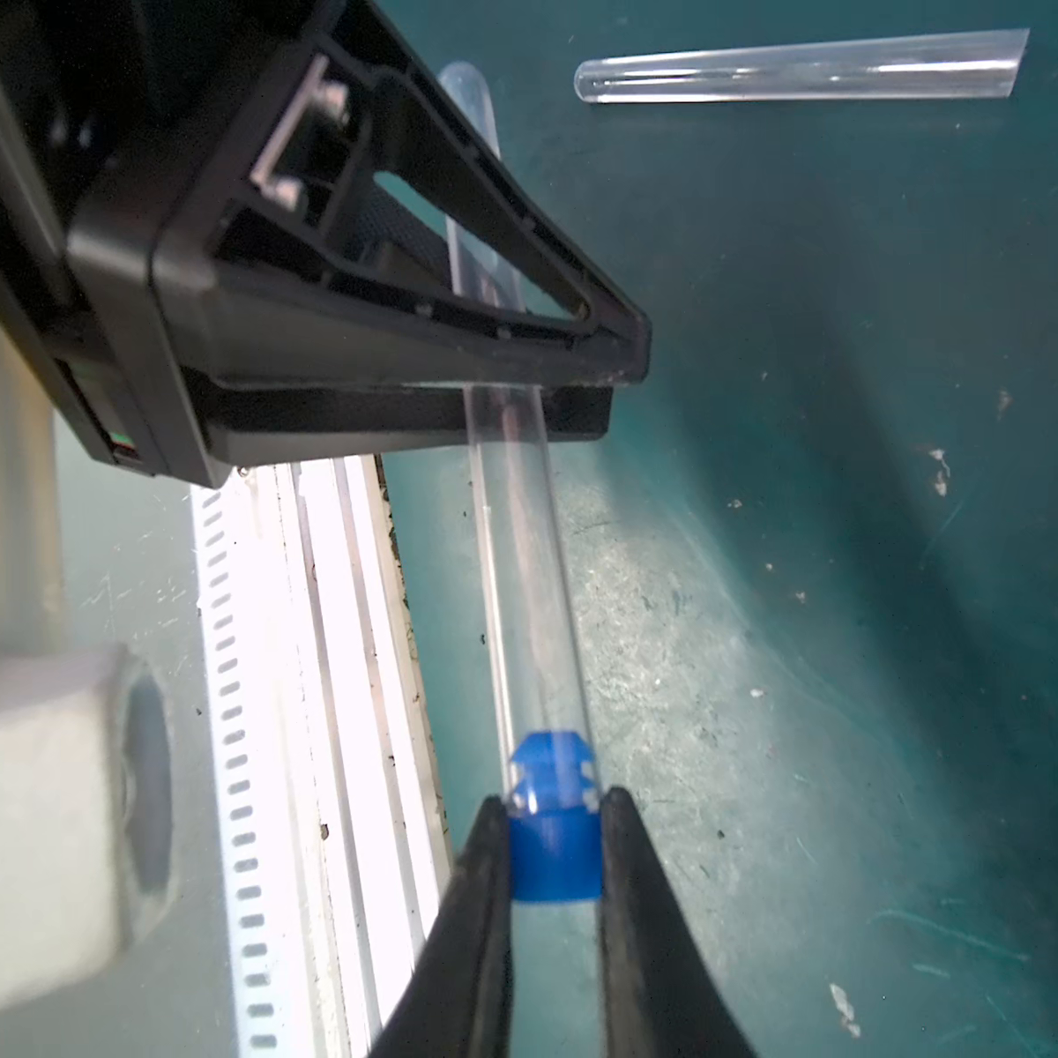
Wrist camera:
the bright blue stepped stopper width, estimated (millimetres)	13
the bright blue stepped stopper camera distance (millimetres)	87
